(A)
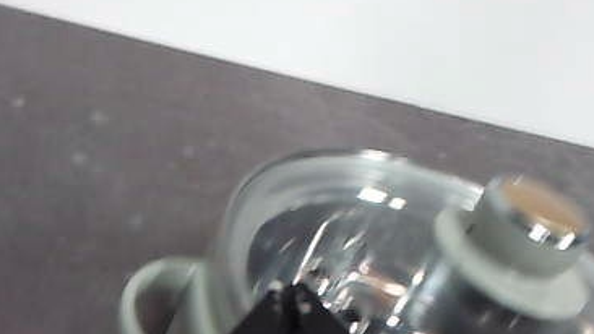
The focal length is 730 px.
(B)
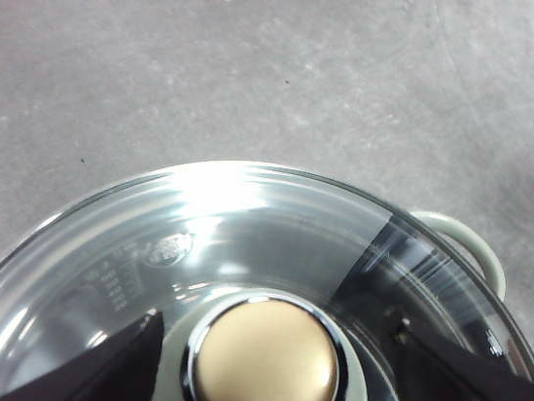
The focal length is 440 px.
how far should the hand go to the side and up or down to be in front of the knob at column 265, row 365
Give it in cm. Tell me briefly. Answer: Move the gripper 0.2 centimeters left and 0.4 centimeters down.
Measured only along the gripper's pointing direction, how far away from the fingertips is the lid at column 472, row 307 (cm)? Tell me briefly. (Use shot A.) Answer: Approximately 14.7 centimeters.
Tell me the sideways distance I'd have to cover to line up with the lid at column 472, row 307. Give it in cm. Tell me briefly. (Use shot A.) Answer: It's 7.5 centimeters right.
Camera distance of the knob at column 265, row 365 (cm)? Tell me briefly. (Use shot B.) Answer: That's 12.0 centimeters.
